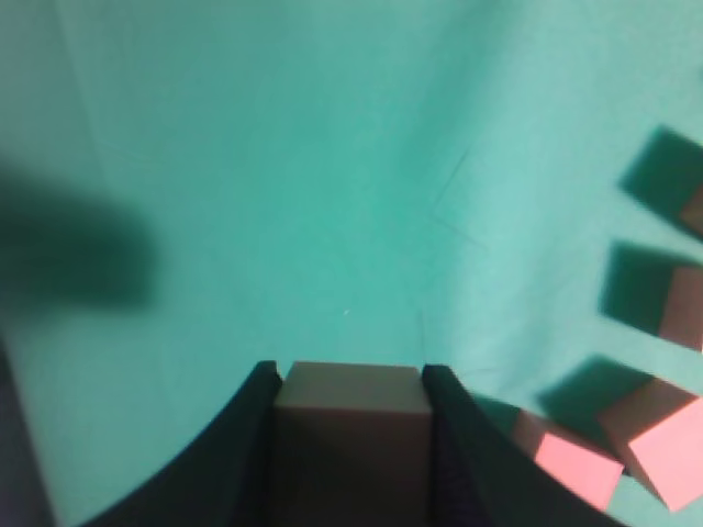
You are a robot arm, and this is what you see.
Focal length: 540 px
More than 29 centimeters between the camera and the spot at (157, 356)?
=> No
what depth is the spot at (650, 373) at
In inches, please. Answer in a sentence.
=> The spot at (650, 373) sits 8.5 inches from the camera.
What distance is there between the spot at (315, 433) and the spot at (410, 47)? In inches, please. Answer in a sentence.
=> Going straight from the spot at (315, 433) to the spot at (410, 47) covers 6.8 inches.
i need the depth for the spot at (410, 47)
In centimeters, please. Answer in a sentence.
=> The estimated depth of the spot at (410, 47) from the camera is 22.2 centimeters.
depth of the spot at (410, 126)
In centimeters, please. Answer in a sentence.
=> Relative to the camera, the spot at (410, 126) sits at a depth of 22.1 centimeters.
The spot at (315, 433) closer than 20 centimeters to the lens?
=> Yes
